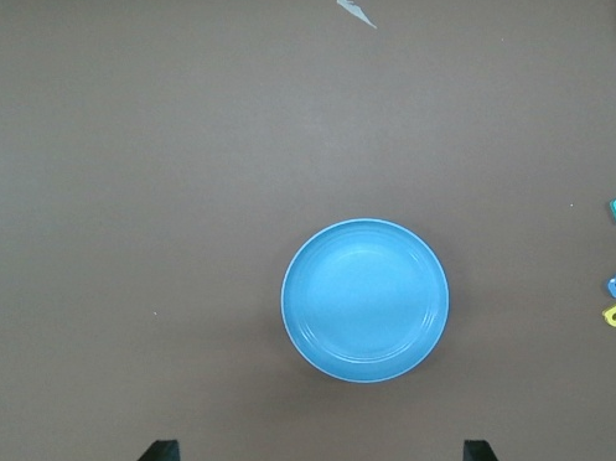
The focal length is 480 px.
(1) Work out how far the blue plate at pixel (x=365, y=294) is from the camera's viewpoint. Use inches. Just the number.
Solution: 22.9
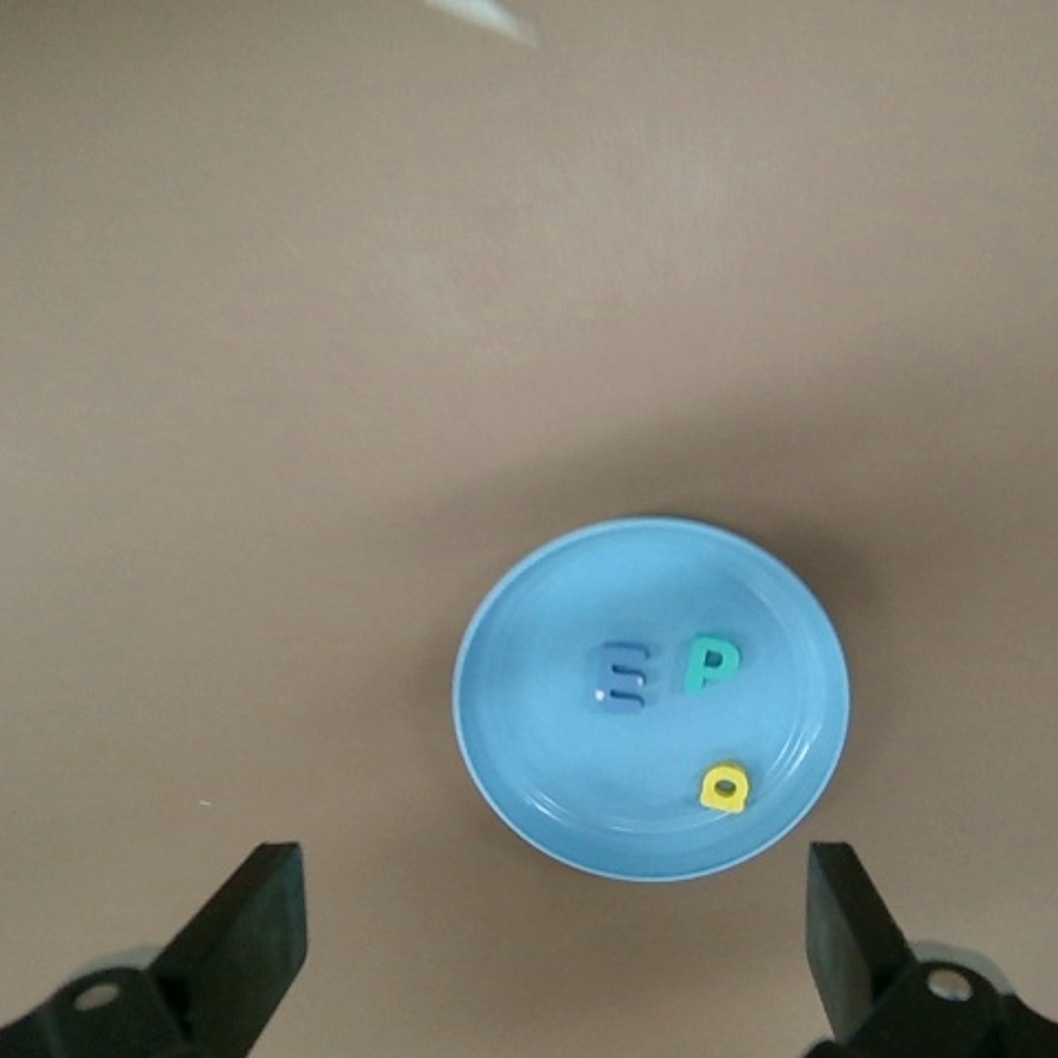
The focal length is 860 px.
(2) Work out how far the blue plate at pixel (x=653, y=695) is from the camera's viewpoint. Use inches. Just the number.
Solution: 17.5
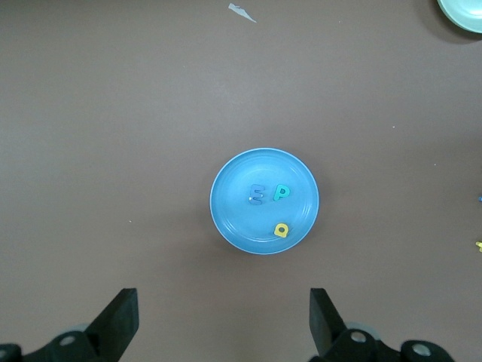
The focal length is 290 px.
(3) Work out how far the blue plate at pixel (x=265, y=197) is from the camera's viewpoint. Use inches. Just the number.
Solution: 21.4
